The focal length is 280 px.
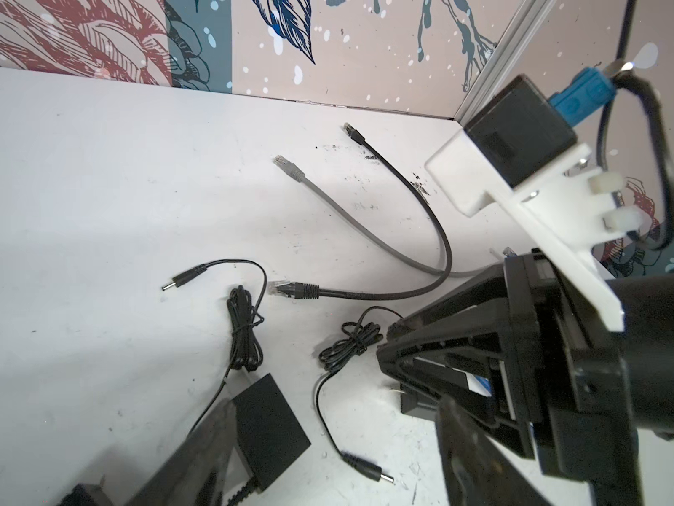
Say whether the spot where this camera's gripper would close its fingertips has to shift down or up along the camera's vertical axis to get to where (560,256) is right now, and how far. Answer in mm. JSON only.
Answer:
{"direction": "up", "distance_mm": 48}

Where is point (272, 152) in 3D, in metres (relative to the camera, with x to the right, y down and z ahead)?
(-0.086, -0.125, 0.377)

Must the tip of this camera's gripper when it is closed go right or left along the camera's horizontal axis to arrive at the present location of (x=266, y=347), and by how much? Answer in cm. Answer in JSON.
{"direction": "left", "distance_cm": 5.4}

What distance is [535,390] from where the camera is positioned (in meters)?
0.115

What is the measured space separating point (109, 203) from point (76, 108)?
5.79 inches

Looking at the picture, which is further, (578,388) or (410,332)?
(410,332)

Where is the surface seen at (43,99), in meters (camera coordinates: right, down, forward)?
(-0.320, -0.156, 0.301)

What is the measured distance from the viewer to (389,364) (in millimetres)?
170

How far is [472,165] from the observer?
114 millimetres

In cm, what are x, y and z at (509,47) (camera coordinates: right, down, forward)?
(37.4, -41.6, 61.1)

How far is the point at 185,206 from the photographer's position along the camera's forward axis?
27.9 cm

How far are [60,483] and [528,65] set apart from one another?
86.1cm

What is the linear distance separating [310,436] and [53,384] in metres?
0.161

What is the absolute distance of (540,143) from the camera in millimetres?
103

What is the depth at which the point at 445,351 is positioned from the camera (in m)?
0.141

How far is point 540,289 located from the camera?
0.424 ft

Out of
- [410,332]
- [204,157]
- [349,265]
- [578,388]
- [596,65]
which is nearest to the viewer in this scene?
[578,388]

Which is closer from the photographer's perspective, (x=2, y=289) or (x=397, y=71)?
(x=2, y=289)

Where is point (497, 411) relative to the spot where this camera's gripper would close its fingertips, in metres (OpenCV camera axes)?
(0.076, 0.020, 0.039)

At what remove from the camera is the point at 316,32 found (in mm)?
465

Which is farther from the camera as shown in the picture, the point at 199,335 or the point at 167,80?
the point at 167,80

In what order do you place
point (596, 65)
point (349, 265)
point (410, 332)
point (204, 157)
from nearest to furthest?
point (410, 332)
point (349, 265)
point (204, 157)
point (596, 65)

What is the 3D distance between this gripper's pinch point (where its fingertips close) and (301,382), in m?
0.132

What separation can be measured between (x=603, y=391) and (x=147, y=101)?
0.475 metres

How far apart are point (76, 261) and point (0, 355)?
0.227 feet

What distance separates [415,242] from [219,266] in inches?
9.20

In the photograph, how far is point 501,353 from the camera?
0.392 ft
